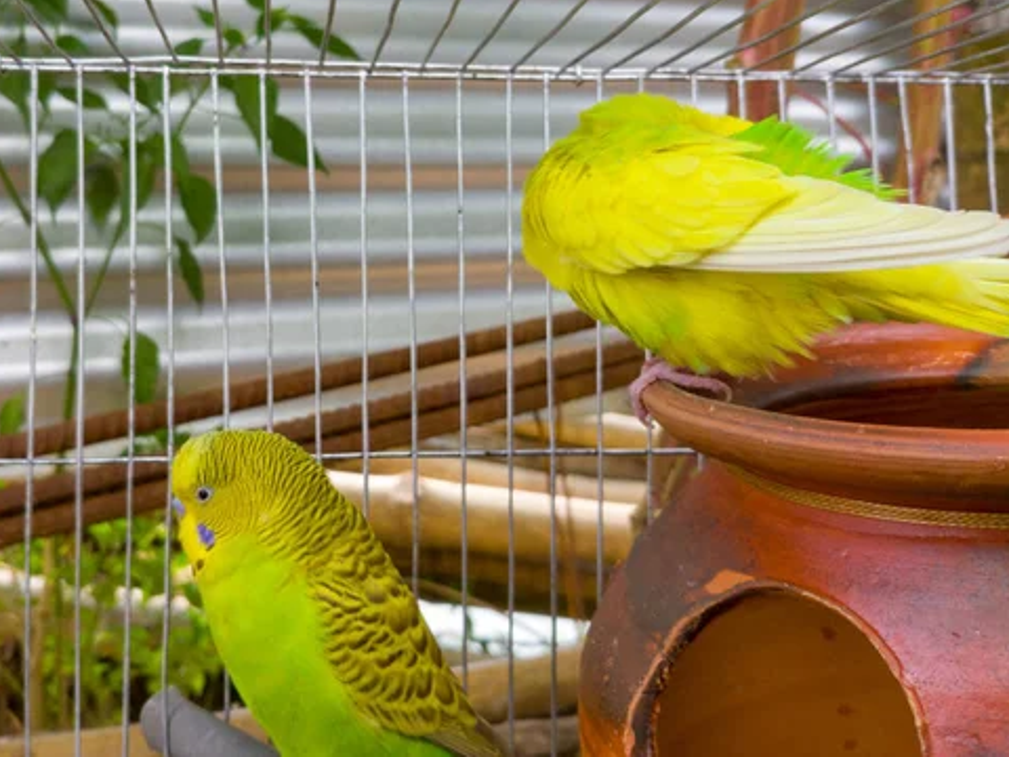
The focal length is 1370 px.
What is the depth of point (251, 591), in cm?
38.5
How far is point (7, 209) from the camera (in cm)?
59.8
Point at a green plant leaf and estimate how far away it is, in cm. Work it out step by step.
Position in the image: (194, 194)
Opposite edges: (173, 137), (207, 236)
Apparent size = sqrt((207 - 173)**2 + (236 - 137)**2) = 105 px
Real size ~ 4.2 cm
Distance from the camera = focal length * real size / apparent size = 1370 * 4.2 / 105 = 54.8 cm
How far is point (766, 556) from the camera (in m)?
0.318
